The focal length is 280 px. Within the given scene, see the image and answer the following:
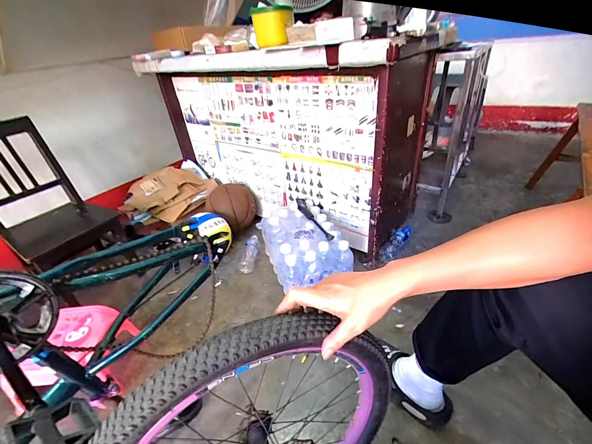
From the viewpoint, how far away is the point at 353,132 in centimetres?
91.1

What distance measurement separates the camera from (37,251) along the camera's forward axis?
0.995 m

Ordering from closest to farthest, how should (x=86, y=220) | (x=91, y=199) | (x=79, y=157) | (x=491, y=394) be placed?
(x=491, y=394) < (x=86, y=220) < (x=79, y=157) < (x=91, y=199)

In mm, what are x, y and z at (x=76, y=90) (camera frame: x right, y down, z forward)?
(-976, -583, 1255)

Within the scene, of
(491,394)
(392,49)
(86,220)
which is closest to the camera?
(392,49)

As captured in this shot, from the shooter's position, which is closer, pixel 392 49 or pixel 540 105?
pixel 392 49

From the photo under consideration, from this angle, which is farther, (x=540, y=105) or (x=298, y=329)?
(x=540, y=105)

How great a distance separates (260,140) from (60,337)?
92.0 cm

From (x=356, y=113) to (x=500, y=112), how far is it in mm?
1854

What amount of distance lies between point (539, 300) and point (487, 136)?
2.135 metres

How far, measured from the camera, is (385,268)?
38.4cm

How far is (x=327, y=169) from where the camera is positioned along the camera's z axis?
1.063 metres

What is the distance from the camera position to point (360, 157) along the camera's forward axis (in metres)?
0.947

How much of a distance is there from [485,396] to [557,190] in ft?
4.402

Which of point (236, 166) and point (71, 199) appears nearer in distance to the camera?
point (71, 199)

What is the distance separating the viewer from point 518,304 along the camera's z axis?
0.384 meters

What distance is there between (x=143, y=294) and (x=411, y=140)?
103.1 cm

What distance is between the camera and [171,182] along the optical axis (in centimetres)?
136.4

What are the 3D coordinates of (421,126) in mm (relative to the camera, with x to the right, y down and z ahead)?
(497, -375, 1113)

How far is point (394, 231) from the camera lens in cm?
124.7

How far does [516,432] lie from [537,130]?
2.141 m

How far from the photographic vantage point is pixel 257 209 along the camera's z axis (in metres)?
1.374

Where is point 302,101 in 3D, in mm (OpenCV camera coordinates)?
(21, -413, 964)
